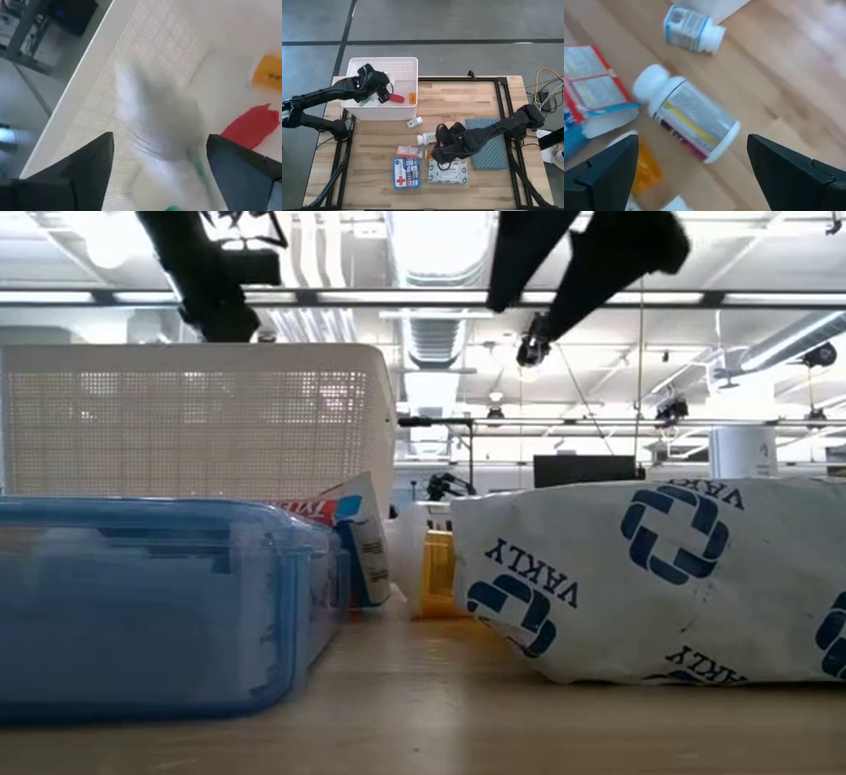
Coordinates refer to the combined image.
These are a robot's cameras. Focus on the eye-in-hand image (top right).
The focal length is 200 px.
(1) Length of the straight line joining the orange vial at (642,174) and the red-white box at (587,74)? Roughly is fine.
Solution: ~0.14 metres
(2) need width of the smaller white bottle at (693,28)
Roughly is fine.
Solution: ~0.05 metres
